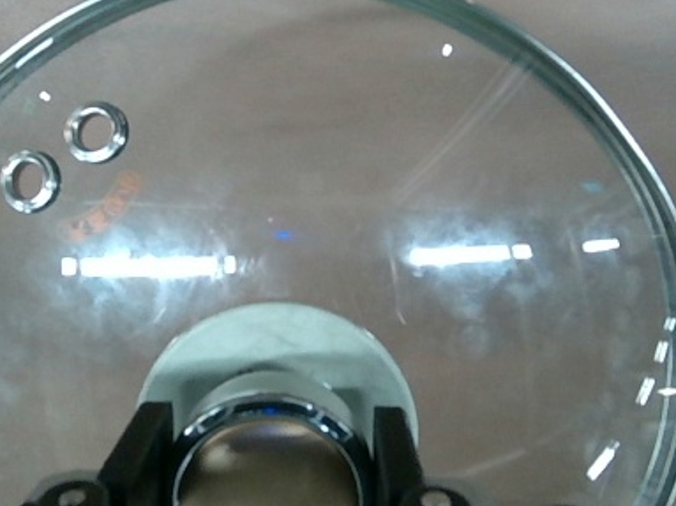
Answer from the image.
Q1. what depth is the surface at (x=371, y=245) at
Report lengths in centimetres. Roughly is fine.
A1. 30 cm

Q2. What's the range from the camera to the surface at (x=25, y=29), in centimetres? Roughly is fine.
A2. 29 cm

Q3. Is the surface at (x=405, y=251) less than 10 cm from the camera?
A3. no

Q4. Estimate, in the real 3D scene, the distance from the surface at (x=405, y=251) to the surface at (x=25, y=29). Report lengths in centimetres. Roughly is fine.
A4. 19 cm

Q5. Estimate the camera's range to the surface at (x=599, y=305). Report lengths in centimetres. Roughly is fine.
A5. 28 cm

Q6. How far into the scene is the surface at (x=101, y=413), counting from the camera, in centimetres? Roughly is fine.
A6. 26 cm

